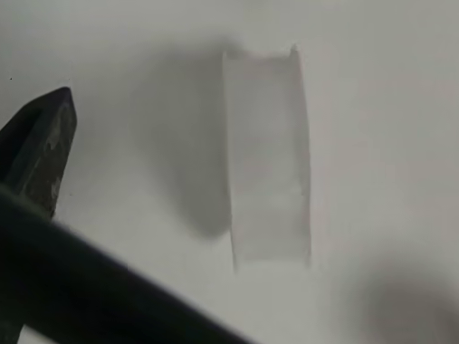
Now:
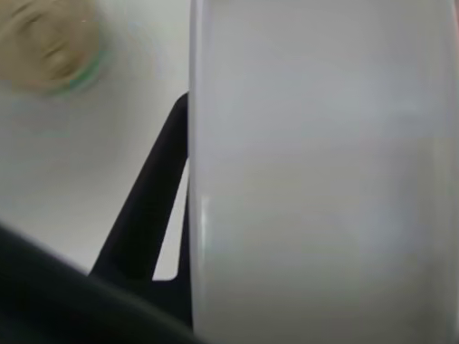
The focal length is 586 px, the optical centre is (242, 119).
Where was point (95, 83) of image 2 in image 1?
out of view
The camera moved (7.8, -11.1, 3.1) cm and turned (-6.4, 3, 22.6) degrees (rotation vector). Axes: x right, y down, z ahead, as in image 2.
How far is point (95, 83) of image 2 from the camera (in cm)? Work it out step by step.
Match in image 1: out of view, so can't triangulate
Depth ≈ 32.6 cm
